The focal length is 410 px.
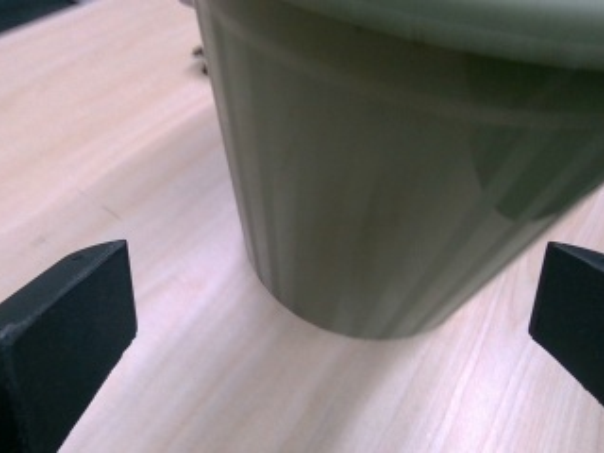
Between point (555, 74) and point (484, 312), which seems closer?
point (555, 74)

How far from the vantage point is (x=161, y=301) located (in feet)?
0.81

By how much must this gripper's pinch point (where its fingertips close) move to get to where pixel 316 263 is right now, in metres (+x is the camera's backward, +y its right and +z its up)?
(-0.073, -0.002, -0.015)

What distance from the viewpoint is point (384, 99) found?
0.343 feet

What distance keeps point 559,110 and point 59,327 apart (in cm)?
11.2

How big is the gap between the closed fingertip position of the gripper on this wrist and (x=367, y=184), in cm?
2.8

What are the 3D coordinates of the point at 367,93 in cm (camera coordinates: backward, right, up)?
(-10.5, 1.7, 3.4)

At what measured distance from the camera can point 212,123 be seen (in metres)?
0.35

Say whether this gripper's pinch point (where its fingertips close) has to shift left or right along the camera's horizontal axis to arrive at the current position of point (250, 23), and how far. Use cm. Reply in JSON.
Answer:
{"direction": "left", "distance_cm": 2.2}

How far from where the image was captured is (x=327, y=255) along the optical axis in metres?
0.17

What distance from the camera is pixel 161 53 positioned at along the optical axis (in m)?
0.41

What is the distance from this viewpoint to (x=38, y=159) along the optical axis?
310mm

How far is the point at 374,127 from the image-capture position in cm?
11.3

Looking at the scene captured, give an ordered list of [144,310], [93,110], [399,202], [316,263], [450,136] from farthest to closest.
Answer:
[93,110], [144,310], [316,263], [399,202], [450,136]

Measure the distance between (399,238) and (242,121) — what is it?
7.0 centimetres

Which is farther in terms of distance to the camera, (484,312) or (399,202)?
(484,312)

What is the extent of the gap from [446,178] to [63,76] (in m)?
0.39

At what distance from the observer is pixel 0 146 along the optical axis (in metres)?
0.32

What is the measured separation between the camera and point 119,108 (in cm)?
35.2

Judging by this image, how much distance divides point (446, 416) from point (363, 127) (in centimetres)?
17.5

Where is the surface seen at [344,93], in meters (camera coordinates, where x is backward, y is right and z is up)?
(-0.108, 0.011, 0.035)

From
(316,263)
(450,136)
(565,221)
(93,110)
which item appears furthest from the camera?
(93,110)

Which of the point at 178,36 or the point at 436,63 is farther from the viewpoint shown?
the point at 178,36

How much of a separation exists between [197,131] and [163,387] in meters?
0.21

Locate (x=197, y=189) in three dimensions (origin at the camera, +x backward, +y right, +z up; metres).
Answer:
(-0.301, -0.077, 0.027)

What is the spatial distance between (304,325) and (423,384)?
0.241 feet

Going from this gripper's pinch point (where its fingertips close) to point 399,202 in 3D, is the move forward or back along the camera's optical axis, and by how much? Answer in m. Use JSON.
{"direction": "forward", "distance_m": 0.022}
